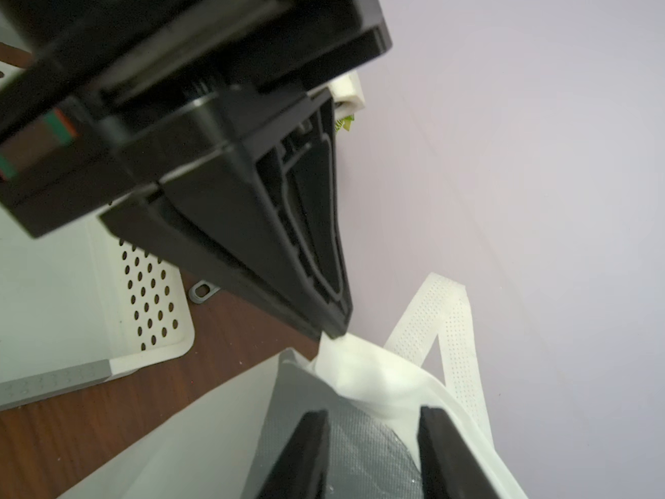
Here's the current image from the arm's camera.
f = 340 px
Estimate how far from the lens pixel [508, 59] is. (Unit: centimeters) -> Around 44 cm.
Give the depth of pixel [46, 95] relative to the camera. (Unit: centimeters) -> Around 8 cm.
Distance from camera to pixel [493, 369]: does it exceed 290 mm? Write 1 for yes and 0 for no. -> 1
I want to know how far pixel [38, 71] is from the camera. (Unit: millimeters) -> Around 74 mm.
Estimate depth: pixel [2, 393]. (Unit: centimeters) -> Around 22 cm.
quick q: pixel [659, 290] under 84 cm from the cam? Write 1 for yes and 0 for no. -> 1
